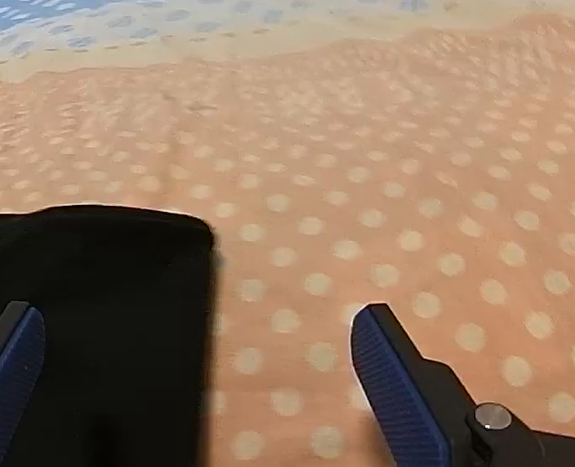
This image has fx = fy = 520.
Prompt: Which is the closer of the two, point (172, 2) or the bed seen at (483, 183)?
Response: the bed seen at (483, 183)

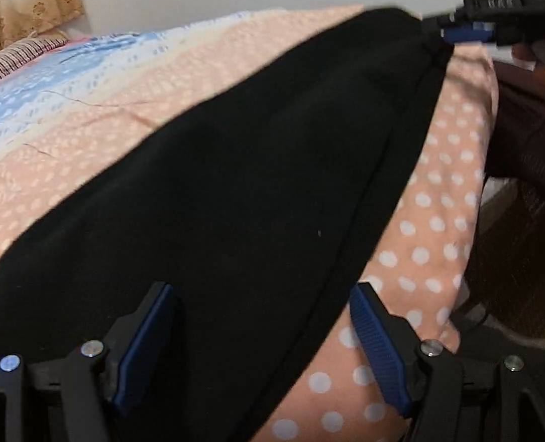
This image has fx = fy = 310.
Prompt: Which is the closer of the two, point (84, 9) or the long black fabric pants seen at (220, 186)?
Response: the long black fabric pants seen at (220, 186)

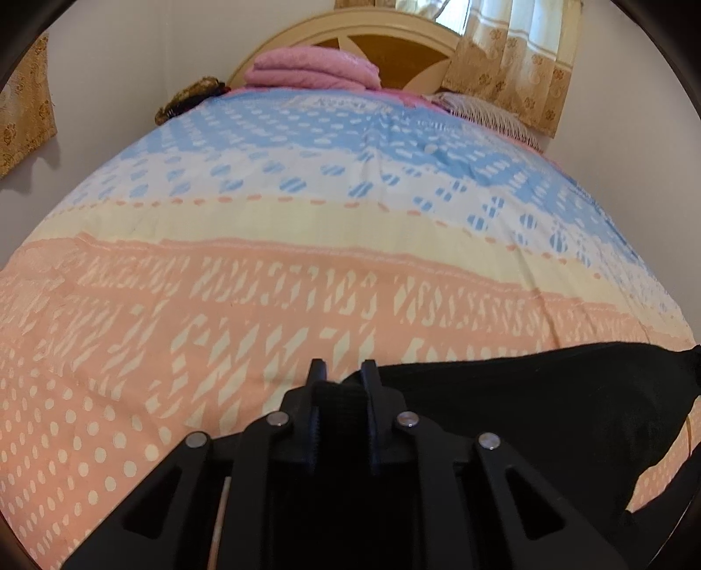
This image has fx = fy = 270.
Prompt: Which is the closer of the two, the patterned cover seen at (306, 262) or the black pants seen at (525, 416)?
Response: the black pants

